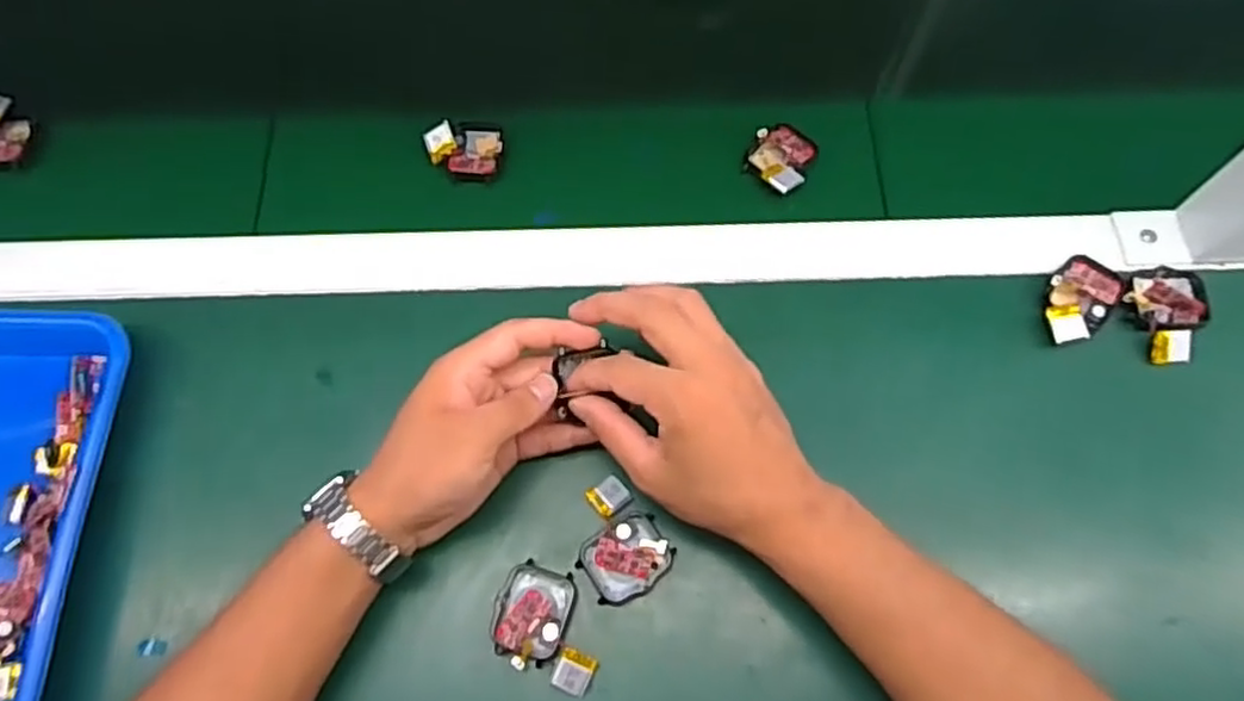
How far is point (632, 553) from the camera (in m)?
0.426
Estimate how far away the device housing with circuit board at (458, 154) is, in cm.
53.8
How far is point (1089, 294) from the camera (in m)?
0.471
